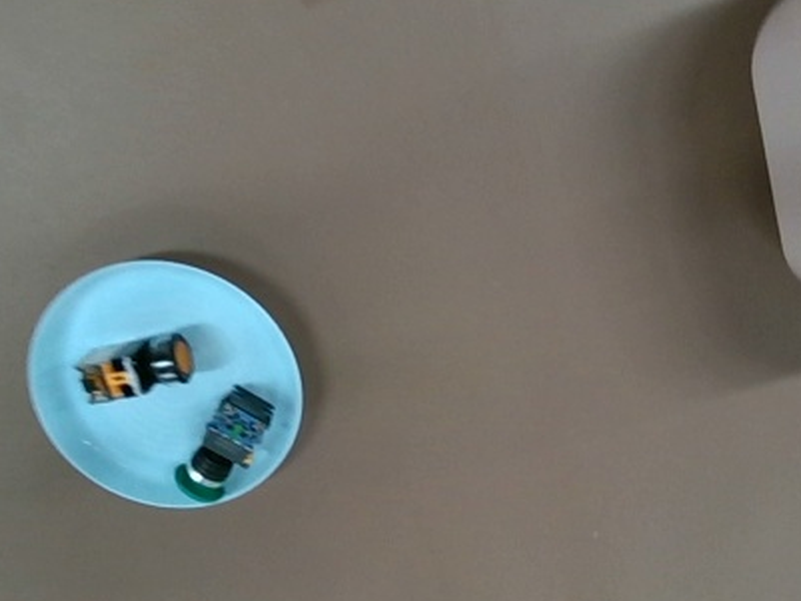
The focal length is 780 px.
Operator: What's the actual width across the small light blue plate? Report lengths in mm. Answer in a sentence.
Robot: Width-wise, the small light blue plate comes in at 186 millimeters.
